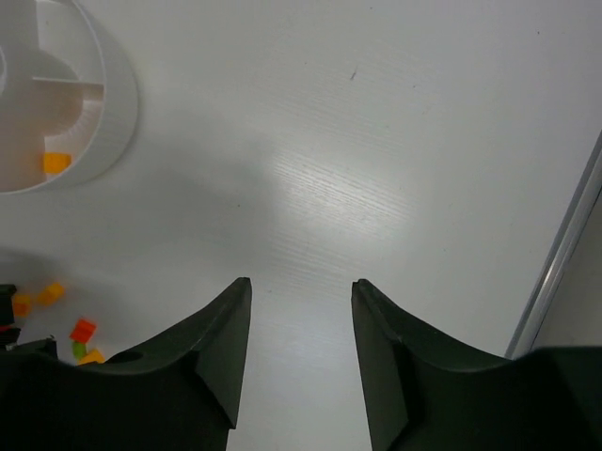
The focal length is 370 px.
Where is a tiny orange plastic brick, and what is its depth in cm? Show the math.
Location: (53, 291)
Edge pixels: (42, 303), (60, 285)
Apparent span = √((60 − 42)² + (303 − 285)²) = 25 px
True span ≈ 2.4 cm
Depth = focal length × true span ÷ apparent span = 370 × 2.4 ÷ 25 = 35.5 cm
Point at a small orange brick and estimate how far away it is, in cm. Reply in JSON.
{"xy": [22, 301], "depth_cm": 33.5}
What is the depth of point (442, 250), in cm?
38.5
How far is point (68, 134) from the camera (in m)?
0.300
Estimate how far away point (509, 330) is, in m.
0.412
